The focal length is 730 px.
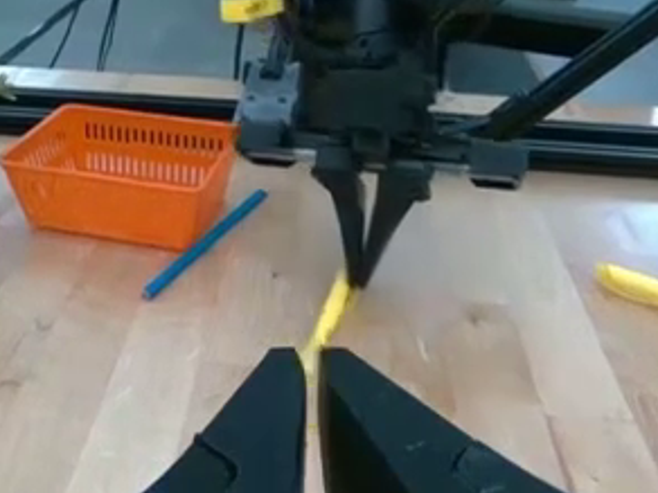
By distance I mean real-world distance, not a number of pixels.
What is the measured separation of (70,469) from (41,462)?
1.6 centimetres

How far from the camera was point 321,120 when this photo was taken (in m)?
0.43

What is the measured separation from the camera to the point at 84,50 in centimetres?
321.0

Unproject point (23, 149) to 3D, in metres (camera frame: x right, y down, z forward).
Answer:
(-0.223, -0.071, 0.511)

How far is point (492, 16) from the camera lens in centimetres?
90.2

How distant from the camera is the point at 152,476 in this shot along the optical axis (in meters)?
0.34

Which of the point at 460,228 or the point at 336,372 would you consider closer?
the point at 336,372

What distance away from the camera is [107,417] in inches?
14.51

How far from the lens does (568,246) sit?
1.816ft

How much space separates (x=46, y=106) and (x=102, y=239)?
0.23 metres

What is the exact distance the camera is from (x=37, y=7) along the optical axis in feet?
12.38

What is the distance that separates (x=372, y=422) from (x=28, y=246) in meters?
0.47

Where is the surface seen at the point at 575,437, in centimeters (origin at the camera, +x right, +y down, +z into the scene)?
(12.6, 9.9, 39.0)

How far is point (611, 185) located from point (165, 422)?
1.470 feet

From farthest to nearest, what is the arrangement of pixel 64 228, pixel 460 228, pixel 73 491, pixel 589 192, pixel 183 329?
pixel 589 192 > pixel 460 228 > pixel 64 228 > pixel 183 329 > pixel 73 491

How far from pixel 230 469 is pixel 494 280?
45.7cm

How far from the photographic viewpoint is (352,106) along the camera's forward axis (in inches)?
16.55

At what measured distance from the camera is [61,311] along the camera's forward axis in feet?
1.44

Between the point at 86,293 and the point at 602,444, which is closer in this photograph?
the point at 602,444

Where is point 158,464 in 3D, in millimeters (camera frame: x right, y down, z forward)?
(-83, 106, 346)

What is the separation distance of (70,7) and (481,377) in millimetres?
3936

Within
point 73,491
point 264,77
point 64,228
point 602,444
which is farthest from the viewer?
point 264,77

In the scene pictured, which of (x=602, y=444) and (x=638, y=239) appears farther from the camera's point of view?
(x=638, y=239)
